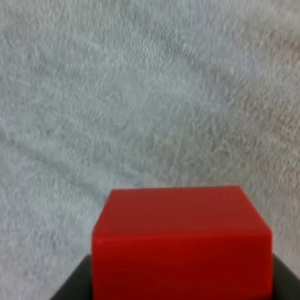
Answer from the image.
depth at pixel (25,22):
0.256m
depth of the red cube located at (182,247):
0.086m
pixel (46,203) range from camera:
0.277m
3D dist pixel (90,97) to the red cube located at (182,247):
0.192m
